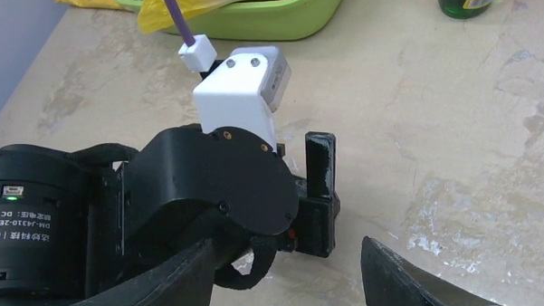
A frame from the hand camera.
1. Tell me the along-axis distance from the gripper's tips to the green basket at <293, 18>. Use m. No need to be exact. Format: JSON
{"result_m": 0.36}
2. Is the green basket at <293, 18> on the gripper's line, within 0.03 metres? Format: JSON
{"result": false}
